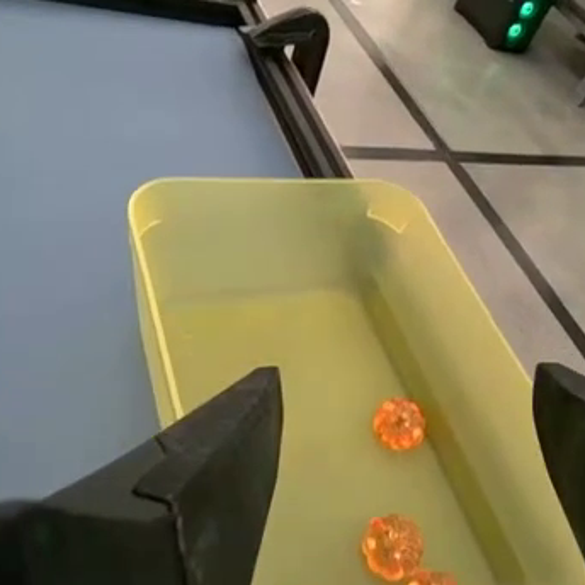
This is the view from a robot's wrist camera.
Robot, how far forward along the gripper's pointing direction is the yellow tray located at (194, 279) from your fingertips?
14.3 cm
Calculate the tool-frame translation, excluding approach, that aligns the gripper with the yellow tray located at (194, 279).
left by 8.2 cm / down by 2.2 cm
